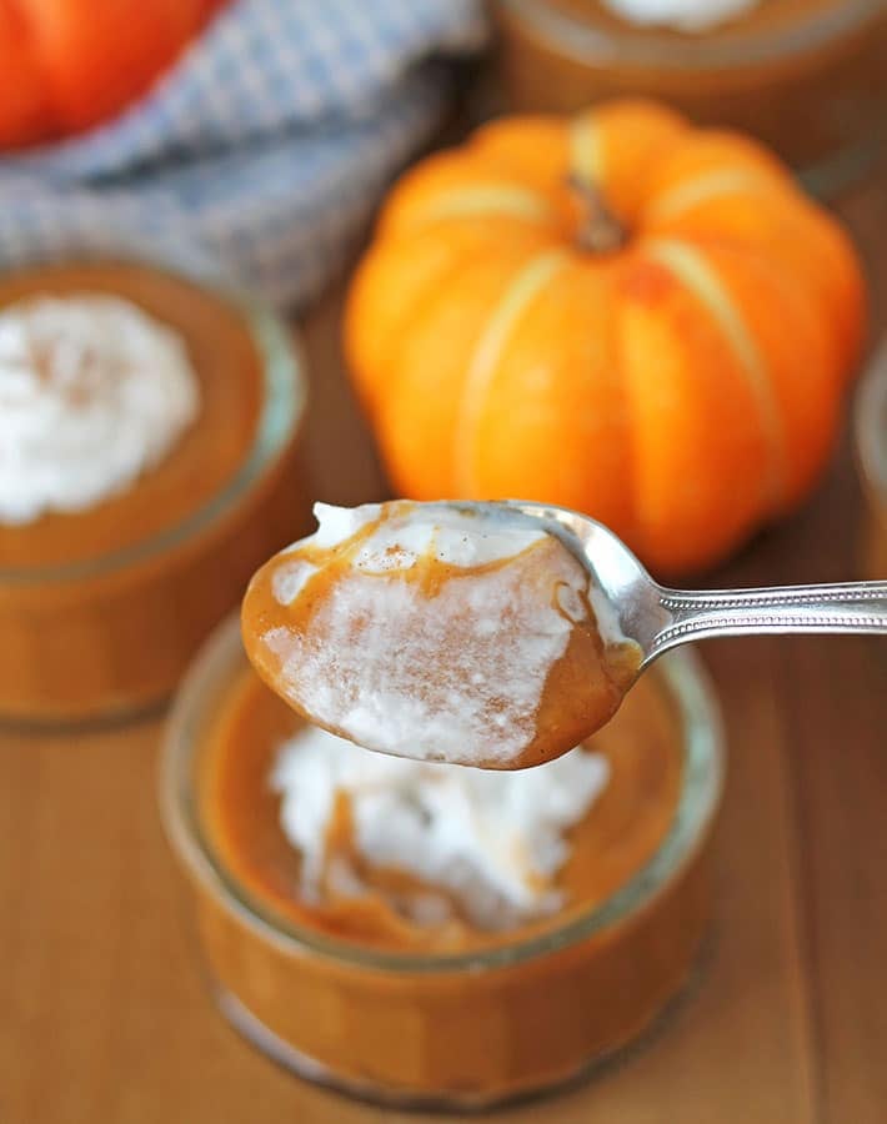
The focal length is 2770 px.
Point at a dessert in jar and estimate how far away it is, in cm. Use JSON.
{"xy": [441, 849], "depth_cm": 42.1}
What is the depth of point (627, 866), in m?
0.412
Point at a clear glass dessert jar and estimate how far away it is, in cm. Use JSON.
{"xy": [451, 995], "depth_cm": 40.1}
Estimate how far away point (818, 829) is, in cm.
45.8
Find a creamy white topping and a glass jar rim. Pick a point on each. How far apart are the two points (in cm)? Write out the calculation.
Creamy white topping: pixel (436, 827), depth ≈ 42.3 cm
Glass jar rim: pixel (500, 956), depth ≈ 39.9 cm
Offset in the image plane ≈ 1.9 cm
Depth offset = 42.3 - 39.9 = 2.4 cm
Total distance = √(offset in the image plane² + depth offset²) = √(1.9² + 2.4²) = 3.1 cm
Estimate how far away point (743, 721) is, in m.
0.475
